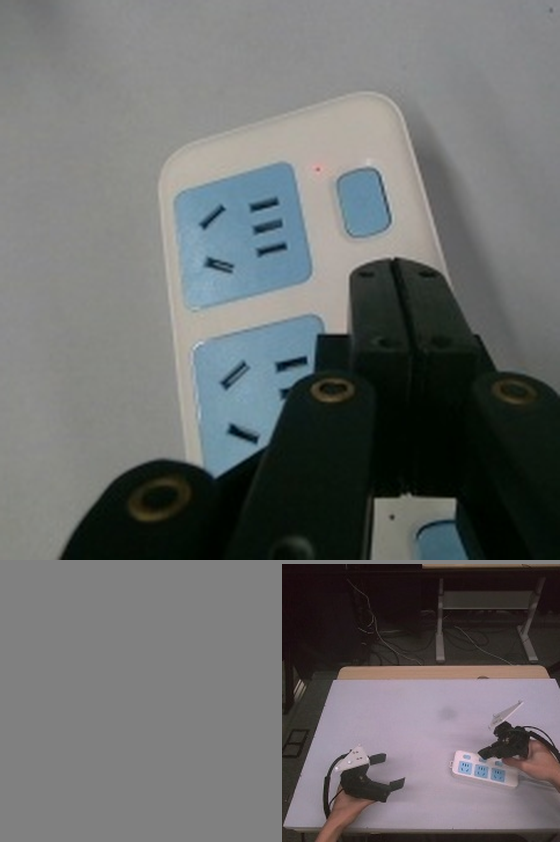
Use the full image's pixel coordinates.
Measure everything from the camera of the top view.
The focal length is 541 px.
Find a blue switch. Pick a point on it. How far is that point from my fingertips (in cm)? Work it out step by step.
Where the fingertips would meet: pixel (378, 294), depth ≈ 11.2 cm
Blue switch: pixel (362, 202), depth ≈ 13.5 cm
Ahead = object depth - fingertip depth = 13.5 - 11.2 = 2.3 cm
Right of the fingertips ≈ -0.2 cm
Down from the fingertips ≈ -2.2 cm
Total distance = sqrt(ahead^2 + right^2 + down^2) = sqrt(2.3^2 + (-0.2)^2 + (-2.2)^2) = 3.2 cm
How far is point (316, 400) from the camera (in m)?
0.068
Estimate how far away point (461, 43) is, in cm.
17.6
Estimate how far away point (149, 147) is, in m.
0.191
